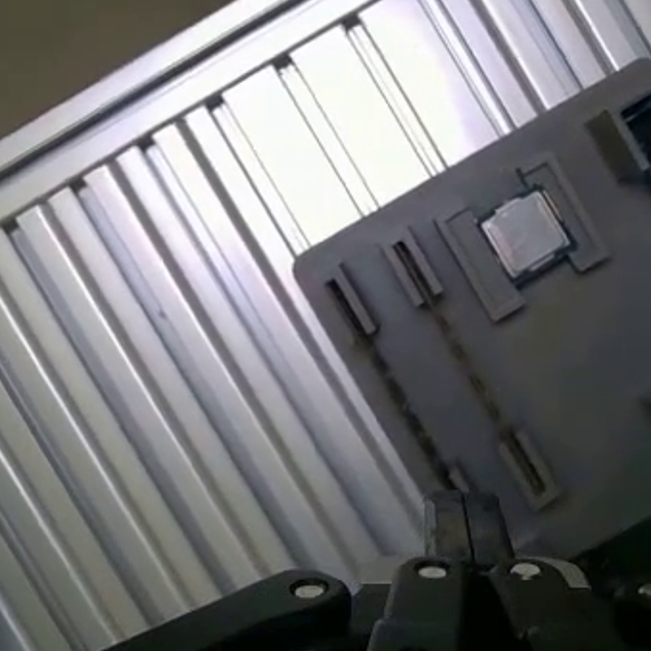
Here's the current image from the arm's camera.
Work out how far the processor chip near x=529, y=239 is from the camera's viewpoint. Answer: Around 0.358 m.
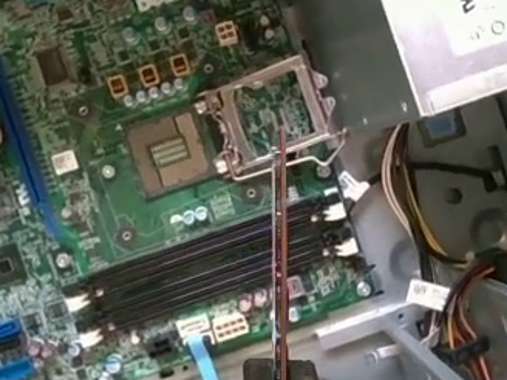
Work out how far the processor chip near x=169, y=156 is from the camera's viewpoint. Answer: Around 0.348 m.
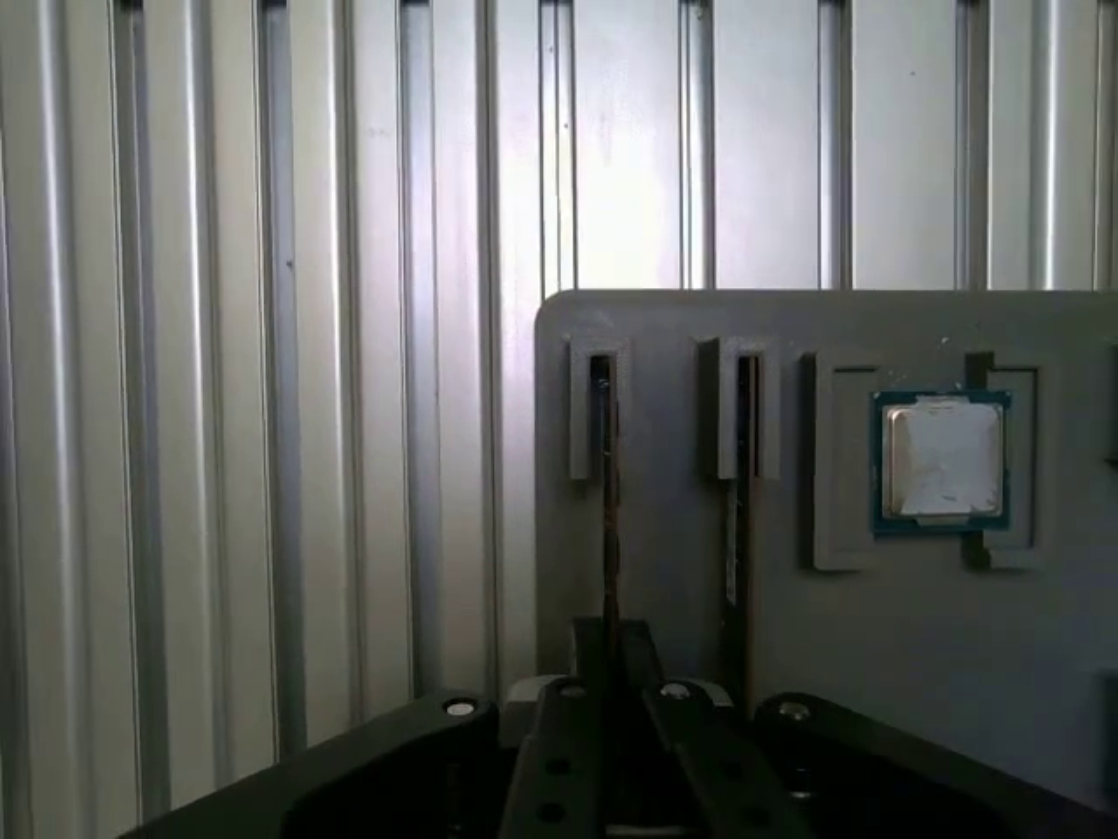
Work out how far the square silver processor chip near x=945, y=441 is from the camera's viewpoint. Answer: Around 0.176 m.
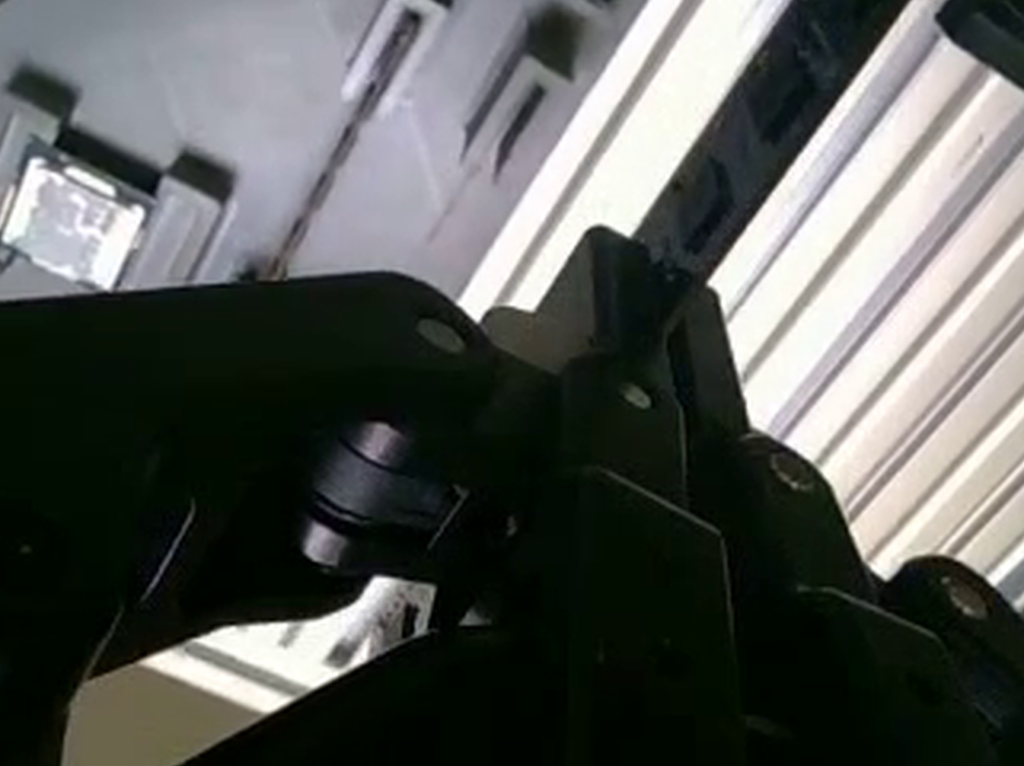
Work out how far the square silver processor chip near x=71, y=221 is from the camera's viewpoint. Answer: Around 0.349 m.
